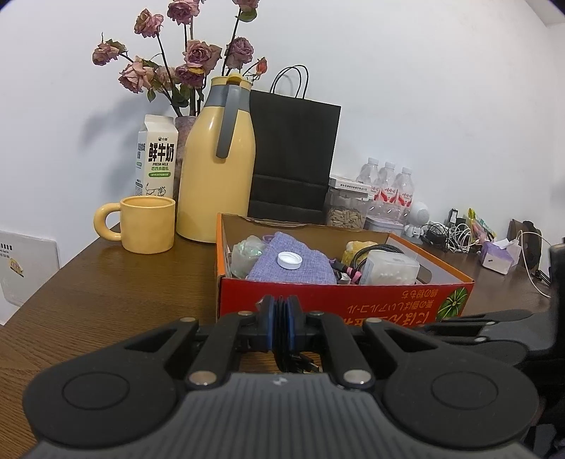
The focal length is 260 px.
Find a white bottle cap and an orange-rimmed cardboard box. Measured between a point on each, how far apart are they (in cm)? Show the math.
White bottle cap: pixel (289, 260), depth ≈ 31.6 cm
Orange-rimmed cardboard box: pixel (440, 293), depth ≈ 26.6 cm
Offset in the image plane ≈ 18.3 cm
Depth offset = 31.6 - 26.6 = 5.0 cm
Straight-line distance = √(offset in the image plane² + depth offset²) = √(18.3² + 5.0²) = 19.0 cm
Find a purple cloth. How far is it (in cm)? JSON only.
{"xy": [314, 270], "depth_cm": 31.5}
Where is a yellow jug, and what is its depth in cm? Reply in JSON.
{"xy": [218, 161], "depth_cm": 42.8}
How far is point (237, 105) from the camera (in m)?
0.38
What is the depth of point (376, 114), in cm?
70.1
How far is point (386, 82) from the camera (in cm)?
67.0
